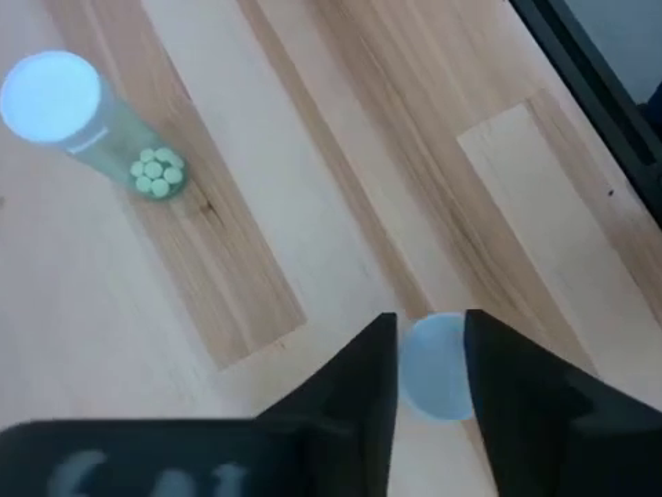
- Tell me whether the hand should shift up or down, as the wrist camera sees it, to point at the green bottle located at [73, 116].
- Up.
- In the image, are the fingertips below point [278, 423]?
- No.
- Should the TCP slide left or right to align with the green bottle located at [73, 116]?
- Left.
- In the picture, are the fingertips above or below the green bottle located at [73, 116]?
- Below.
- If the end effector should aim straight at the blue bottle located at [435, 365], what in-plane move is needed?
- Right: 0.1 cm, down: 0.6 cm.
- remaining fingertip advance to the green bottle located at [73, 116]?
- Approx. 2.7 cm.
